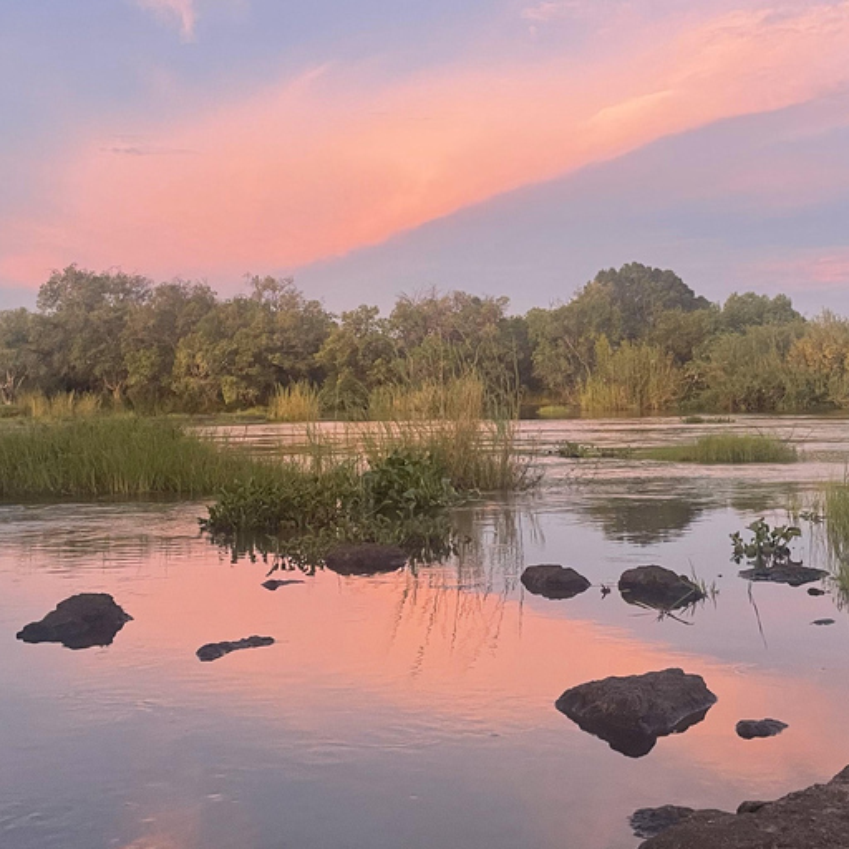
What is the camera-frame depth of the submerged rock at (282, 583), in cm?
800.8
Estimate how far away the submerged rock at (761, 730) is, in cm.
450.4
